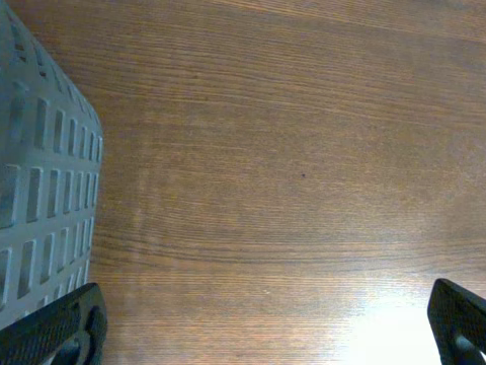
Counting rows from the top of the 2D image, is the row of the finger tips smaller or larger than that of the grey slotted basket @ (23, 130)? larger
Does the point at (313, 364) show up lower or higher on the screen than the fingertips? lower
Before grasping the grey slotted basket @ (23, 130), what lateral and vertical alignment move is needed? left by 11.1 cm, then up by 2.9 cm
